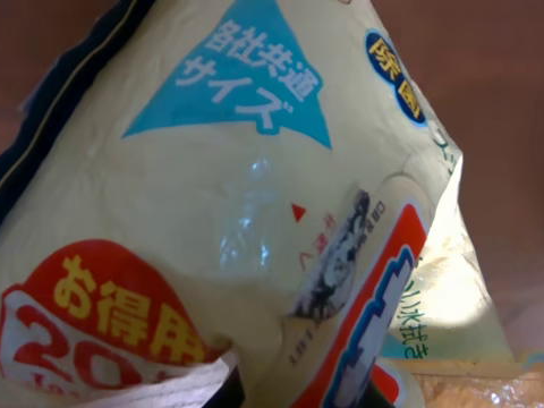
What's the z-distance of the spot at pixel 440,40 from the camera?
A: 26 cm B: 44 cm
A
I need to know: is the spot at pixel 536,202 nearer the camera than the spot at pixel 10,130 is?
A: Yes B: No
B
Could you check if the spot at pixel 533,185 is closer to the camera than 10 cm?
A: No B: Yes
A
